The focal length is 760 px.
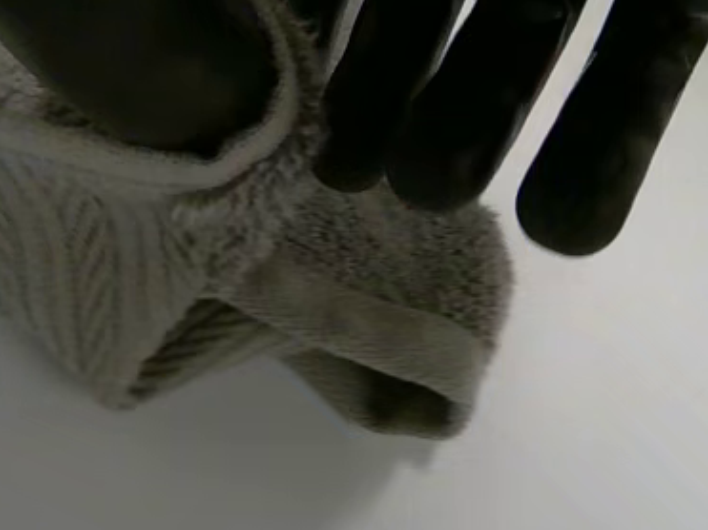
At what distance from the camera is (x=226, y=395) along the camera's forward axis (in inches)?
9.23

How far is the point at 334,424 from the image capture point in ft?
0.811

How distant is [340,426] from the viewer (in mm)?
248

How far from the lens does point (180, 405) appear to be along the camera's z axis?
0.744ft

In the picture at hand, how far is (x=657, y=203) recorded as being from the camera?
1.296ft

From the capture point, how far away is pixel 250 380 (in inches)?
9.46

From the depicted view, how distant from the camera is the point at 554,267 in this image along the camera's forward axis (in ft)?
1.094
